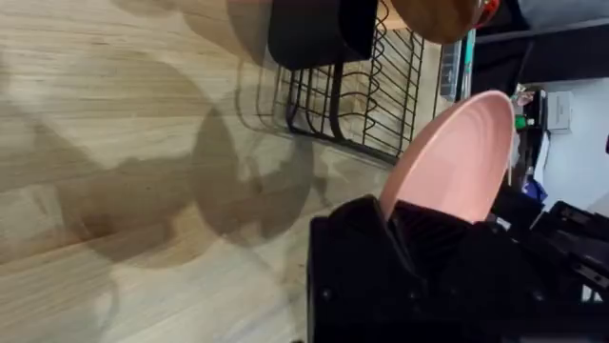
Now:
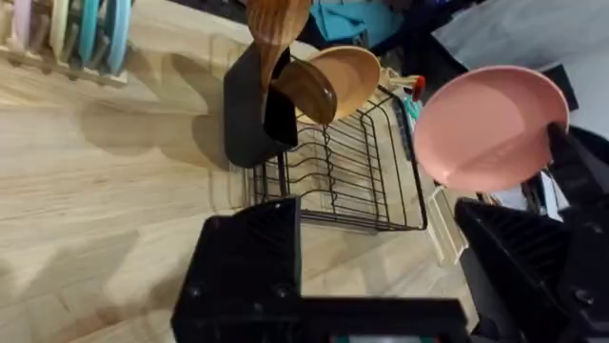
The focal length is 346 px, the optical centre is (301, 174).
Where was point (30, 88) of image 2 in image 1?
out of view
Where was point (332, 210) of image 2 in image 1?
[362, 137]
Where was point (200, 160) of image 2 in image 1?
[231, 44]
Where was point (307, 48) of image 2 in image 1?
out of view
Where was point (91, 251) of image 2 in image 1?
[81, 140]
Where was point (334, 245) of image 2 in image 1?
[353, 176]
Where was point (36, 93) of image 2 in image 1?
out of view
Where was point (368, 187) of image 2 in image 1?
[399, 117]
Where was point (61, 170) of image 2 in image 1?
[42, 13]
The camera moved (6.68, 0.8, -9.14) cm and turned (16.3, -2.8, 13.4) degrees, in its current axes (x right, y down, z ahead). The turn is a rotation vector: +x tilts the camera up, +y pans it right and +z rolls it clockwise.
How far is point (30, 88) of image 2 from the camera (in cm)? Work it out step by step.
Same point in image 1: out of view, so can't triangulate
Estimated depth ≈ 34.5 cm
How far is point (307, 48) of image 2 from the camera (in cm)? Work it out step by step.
Same point in image 1: out of view, so can't triangulate
Estimated depth ≈ 74.9 cm
